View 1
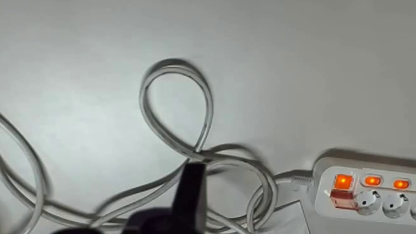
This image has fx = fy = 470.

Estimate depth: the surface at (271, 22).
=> approx. 0.580 m
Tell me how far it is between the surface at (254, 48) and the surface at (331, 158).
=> approx. 0.184 m
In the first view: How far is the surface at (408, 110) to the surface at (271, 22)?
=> approx. 0.230 m
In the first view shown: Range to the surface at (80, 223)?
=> approx. 0.618 m
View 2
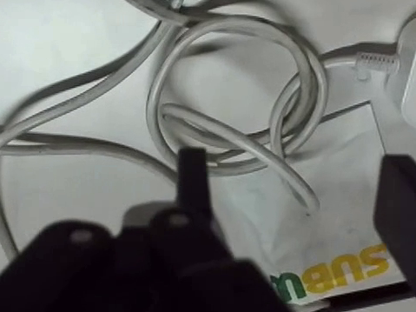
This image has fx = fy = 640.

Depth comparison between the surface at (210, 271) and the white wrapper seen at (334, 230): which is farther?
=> the white wrapper seen at (334, 230)
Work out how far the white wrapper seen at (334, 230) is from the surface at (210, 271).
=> approx. 0.437 m
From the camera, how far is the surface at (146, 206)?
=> approx. 0.501 m
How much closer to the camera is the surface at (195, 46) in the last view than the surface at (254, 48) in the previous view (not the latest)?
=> 0.128 m
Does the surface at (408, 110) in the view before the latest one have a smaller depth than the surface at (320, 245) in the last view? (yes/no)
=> no
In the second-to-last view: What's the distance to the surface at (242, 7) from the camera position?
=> approx. 0.572 m
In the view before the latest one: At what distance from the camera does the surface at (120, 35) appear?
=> approx. 0.572 m
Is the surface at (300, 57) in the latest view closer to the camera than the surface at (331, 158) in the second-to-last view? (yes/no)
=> yes
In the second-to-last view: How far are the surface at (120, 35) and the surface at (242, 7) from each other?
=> approx. 0.150 m
